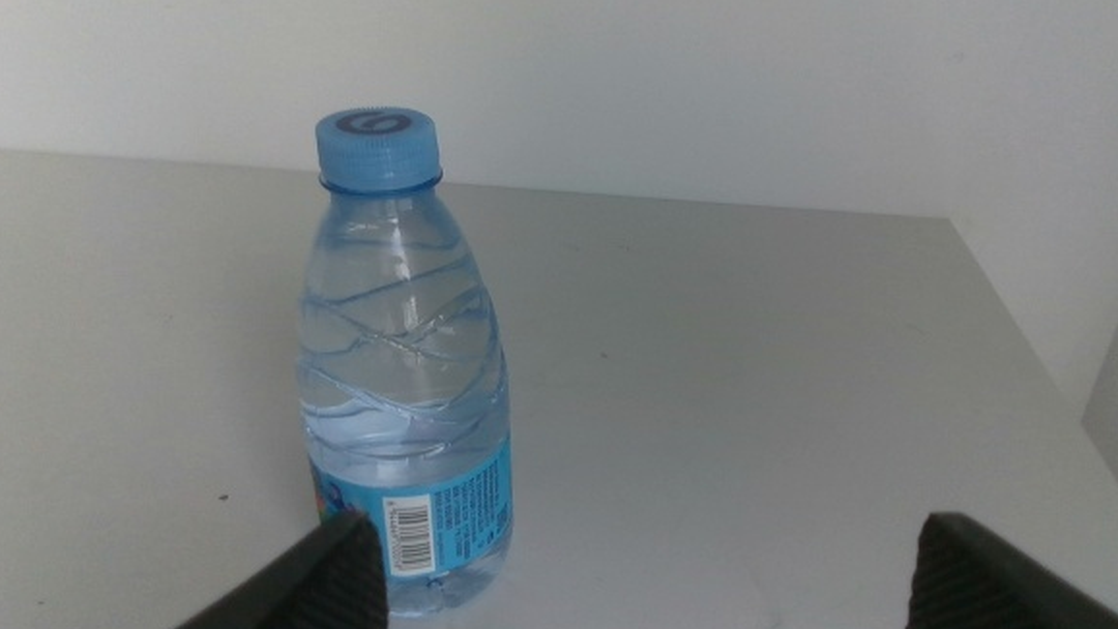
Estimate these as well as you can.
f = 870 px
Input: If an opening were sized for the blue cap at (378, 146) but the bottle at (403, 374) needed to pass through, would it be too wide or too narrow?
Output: Too narrow
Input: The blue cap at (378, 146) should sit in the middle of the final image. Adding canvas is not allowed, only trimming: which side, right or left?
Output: Right
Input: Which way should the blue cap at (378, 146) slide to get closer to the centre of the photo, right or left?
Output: Right
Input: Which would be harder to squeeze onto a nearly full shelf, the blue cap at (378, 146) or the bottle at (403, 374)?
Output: The bottle
